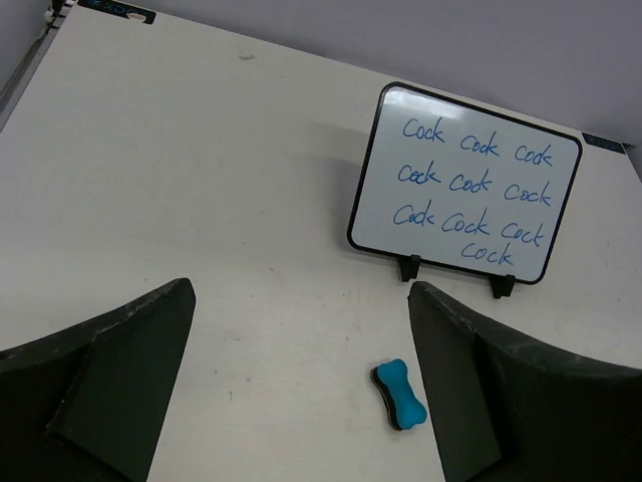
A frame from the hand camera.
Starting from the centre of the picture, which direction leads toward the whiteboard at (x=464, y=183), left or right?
right
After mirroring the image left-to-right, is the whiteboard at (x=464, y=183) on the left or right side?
left
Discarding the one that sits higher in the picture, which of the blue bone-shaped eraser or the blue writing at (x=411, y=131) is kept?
the blue bone-shaped eraser
